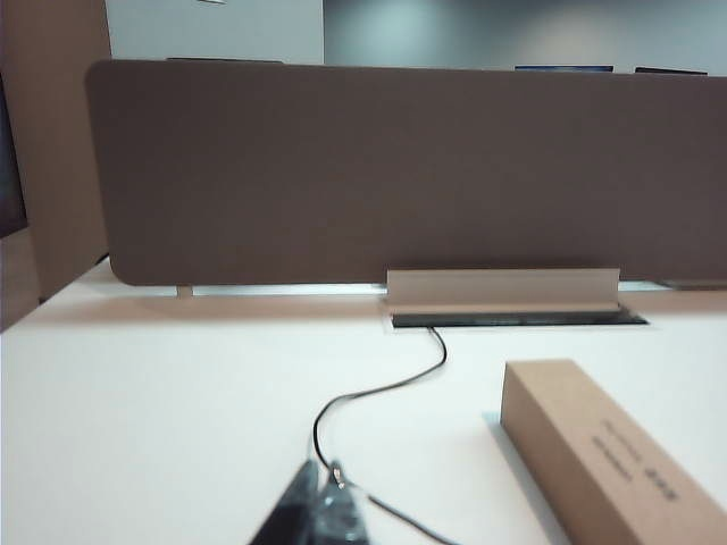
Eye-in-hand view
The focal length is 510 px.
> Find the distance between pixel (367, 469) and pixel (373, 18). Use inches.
160.9
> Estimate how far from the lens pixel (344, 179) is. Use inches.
30.8
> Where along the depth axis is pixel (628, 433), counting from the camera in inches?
15.1
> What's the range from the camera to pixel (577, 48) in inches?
157.9
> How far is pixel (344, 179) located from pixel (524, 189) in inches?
11.1
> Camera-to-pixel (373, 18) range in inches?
155.1
